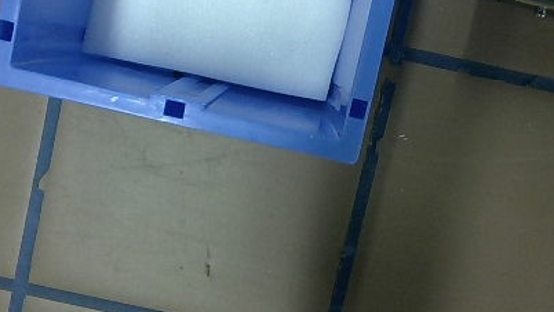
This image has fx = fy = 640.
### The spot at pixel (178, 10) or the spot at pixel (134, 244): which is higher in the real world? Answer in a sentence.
It's the spot at pixel (178, 10).

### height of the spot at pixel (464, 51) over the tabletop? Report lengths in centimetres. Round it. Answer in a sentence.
It's 0 cm up.

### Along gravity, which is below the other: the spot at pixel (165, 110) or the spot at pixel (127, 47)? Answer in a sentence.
It's the spot at pixel (127, 47).

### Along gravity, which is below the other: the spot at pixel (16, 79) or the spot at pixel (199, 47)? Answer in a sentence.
It's the spot at pixel (199, 47).

